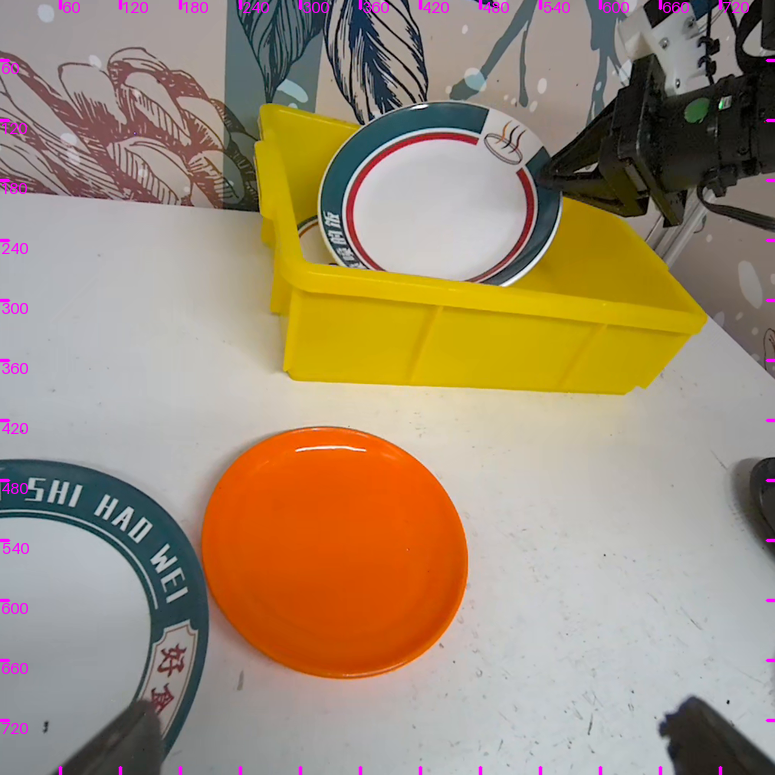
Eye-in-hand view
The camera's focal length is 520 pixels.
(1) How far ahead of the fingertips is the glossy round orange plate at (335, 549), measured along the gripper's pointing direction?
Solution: 18 centimeters
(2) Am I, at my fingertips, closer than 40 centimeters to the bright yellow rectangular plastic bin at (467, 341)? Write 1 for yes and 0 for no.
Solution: 1
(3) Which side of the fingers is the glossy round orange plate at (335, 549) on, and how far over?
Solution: left: 5 centimeters
